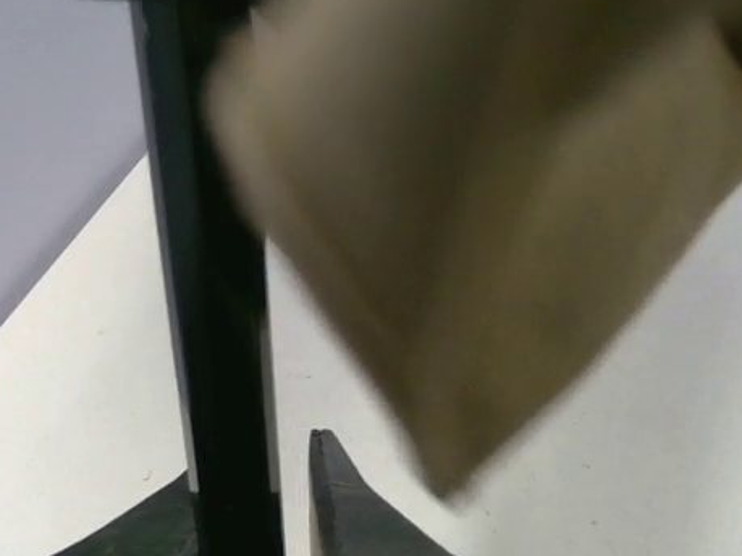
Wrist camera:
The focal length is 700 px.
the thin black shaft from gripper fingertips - 7 centimetres.
